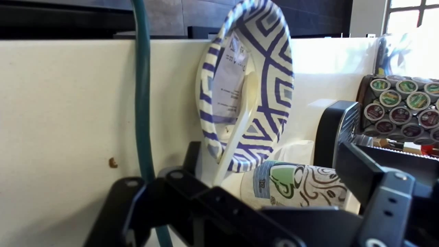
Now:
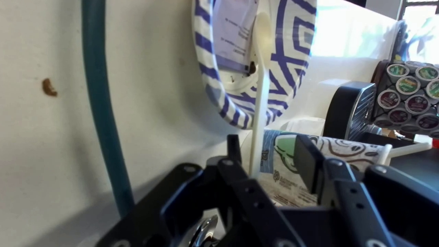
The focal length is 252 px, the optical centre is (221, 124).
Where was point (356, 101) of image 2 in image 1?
[341, 121]
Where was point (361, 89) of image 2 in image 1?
[345, 110]
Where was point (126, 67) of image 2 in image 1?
[157, 137]
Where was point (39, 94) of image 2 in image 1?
[107, 168]
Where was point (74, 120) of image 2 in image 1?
hidden
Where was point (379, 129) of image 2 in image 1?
[370, 138]
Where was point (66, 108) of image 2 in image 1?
[122, 173]
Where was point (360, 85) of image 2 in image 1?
[344, 105]
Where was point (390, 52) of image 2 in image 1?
[374, 65]
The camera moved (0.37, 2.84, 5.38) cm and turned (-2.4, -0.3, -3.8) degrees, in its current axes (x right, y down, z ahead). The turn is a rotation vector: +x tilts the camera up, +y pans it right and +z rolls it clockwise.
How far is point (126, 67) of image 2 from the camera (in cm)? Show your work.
In image 1: (157, 137)
Lens distortion: small
With the camera's turn undone = (157, 137) rotated by (2.4, 0.3, 3.8) degrees = (158, 122)
Parallax in y = 122 - 67 = 55 px
Pixels from centre = 122 - 124 = -2 px
Depth = (focal length × move down - pixels from centre × move ahead) / parallax = (252 × 2.84 - (-2) × 5.38) / 55 = (715.68 - (-10.76)) / 55 = 726.44 / 55 = 13.2 cm
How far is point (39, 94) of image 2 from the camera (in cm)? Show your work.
In image 1: (107, 168)
Lens distortion: small
With the camera's turn undone = (107, 168) rotated by (2.4, 0.3, 3.8) degrees = (107, 150)
Parallax in x = 107 - 39 = 68 px
Pixels from centre = 107 - 221 = -114 px
Depth = (focal length × move right - pixels from centre × move ahead) / parallax = (252 × 0.37 - (-114) × 5.38) / 68 = (93.24 - (-613.32)) / 68 = 706.56 / 68 = 10.4 cm
